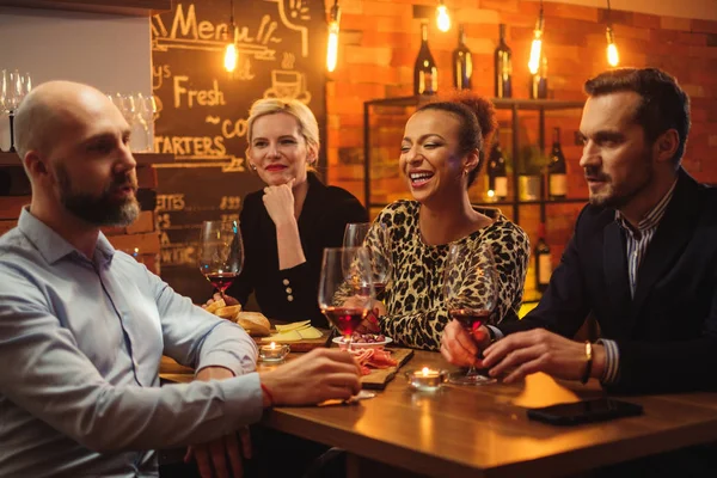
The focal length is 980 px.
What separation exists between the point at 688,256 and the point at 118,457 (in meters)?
1.21

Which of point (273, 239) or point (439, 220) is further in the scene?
point (273, 239)

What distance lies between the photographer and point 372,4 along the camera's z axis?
211 inches

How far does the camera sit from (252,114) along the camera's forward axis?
3742mm

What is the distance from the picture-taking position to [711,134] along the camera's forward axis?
7020 millimetres

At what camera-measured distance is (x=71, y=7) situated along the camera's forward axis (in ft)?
11.8

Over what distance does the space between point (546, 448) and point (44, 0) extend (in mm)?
2699

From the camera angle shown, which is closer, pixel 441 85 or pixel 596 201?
pixel 596 201

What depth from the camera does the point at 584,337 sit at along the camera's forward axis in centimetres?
414

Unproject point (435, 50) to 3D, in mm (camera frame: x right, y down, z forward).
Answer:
(447, -1091, 5672)

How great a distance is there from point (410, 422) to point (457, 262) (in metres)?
0.44

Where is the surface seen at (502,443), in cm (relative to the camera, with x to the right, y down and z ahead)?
(22, 31, 147)

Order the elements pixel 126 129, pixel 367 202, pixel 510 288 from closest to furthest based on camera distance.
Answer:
pixel 126 129
pixel 510 288
pixel 367 202

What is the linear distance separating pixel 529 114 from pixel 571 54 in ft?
1.86

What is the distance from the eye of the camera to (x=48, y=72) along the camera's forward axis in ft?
11.9

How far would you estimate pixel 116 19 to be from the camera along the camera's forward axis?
379 cm

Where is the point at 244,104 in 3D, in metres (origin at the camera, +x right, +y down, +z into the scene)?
(-0.59, -0.69, 5.04)

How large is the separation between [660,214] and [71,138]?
1.25m

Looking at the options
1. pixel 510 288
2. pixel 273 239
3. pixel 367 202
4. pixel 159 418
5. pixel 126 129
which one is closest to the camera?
pixel 159 418

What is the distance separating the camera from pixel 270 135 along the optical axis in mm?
3682

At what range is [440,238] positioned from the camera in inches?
112

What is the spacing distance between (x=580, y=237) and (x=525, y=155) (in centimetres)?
353
